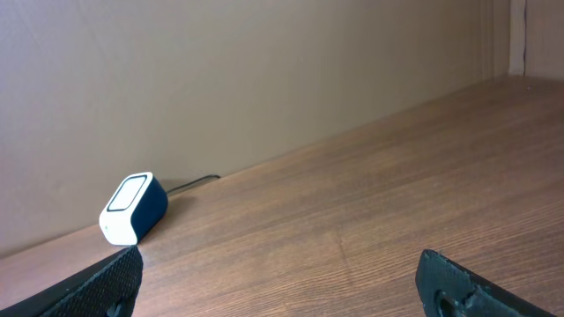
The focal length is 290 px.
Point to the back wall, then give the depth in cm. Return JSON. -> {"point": [198, 132], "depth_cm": 60.2}
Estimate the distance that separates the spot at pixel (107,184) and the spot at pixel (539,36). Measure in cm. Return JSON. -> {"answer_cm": 92.9}
